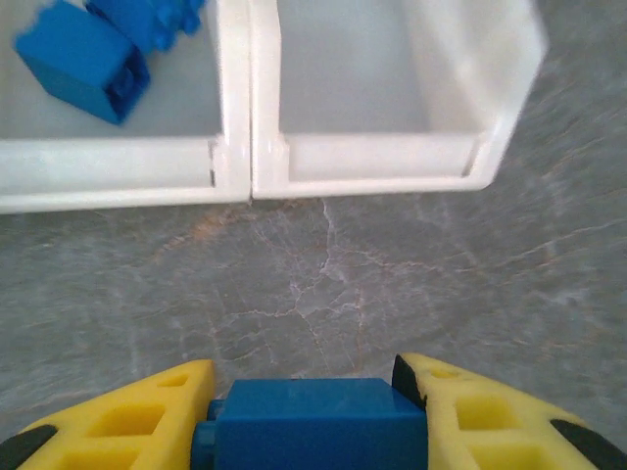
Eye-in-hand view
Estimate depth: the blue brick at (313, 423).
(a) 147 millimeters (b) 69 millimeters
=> b
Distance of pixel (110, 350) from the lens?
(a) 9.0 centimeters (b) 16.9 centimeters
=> b
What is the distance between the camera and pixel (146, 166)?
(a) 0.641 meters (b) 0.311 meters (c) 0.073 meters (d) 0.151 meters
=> d
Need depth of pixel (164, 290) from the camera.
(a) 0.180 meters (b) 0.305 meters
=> a
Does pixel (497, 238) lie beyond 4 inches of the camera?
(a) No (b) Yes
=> b
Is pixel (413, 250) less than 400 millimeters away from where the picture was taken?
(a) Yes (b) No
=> a
